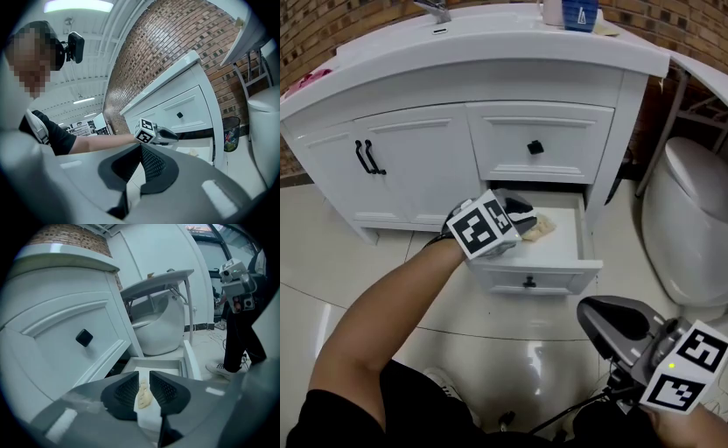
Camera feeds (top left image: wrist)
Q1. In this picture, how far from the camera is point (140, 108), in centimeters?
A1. Around 64 centimeters

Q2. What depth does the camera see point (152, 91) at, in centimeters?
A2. Around 45 centimeters

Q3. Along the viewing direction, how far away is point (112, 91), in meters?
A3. Around 2.63 meters

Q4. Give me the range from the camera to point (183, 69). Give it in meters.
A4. Around 0.26 meters

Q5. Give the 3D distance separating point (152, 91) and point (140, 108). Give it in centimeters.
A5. Around 23 centimeters

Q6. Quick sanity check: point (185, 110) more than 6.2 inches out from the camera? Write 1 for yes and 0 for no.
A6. 1

